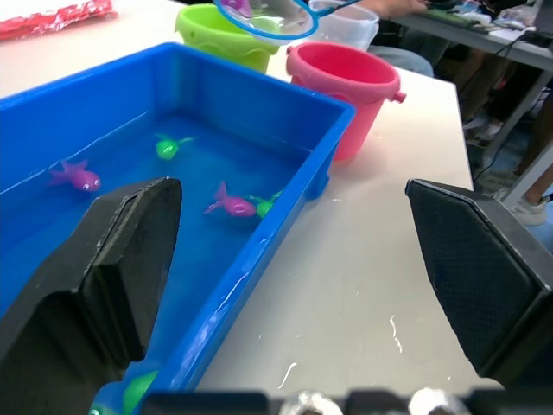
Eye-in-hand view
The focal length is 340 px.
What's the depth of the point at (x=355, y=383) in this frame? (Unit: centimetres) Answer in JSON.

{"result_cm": 19.2}

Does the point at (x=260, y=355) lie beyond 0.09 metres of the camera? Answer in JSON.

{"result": true}

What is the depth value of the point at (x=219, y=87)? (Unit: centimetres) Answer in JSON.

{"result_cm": 31.2}

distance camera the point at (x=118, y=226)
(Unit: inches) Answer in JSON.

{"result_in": 2.5}

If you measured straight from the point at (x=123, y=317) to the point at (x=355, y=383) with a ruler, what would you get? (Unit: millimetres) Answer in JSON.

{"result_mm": 170}

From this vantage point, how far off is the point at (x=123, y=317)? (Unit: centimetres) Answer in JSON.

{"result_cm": 6.2}

